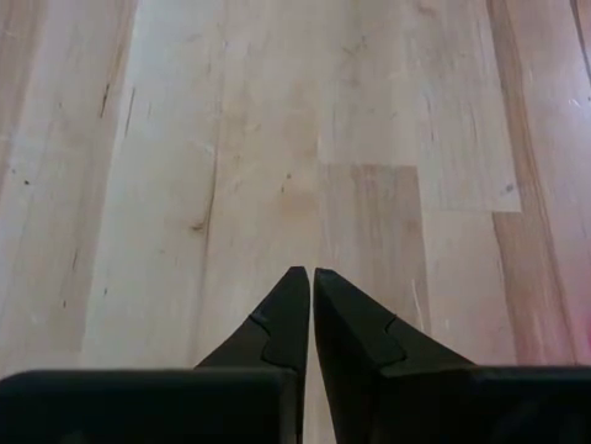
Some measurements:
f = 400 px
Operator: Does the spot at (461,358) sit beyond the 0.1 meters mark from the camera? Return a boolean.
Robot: false
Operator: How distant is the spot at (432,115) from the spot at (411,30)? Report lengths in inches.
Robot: 1.9 inches or so.
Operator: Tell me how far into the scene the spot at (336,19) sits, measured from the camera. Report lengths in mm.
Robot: About 195 millimeters.
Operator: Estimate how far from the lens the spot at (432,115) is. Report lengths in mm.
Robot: Around 182 millimeters.
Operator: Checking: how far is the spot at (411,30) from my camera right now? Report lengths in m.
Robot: Its depth is about 0.195 meters.
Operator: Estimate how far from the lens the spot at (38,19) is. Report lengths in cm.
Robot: The spot at (38,19) sits about 18.5 centimeters away.
